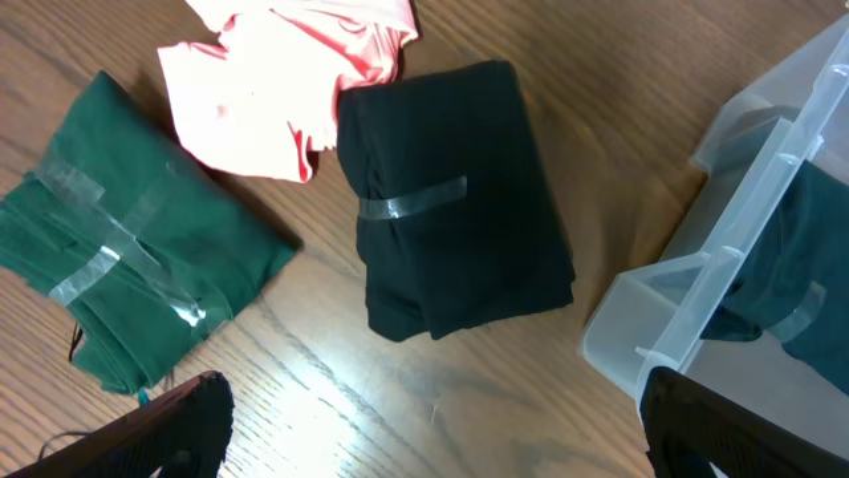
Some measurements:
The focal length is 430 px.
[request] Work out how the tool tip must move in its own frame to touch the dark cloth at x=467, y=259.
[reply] 25 mm to the right, 58 mm down, 167 mm forward.
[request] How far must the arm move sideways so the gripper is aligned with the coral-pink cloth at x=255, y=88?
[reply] 118 mm to the left.
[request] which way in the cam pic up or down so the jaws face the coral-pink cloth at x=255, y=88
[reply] Up.
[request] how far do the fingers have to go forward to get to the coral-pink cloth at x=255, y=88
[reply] About 239 mm.
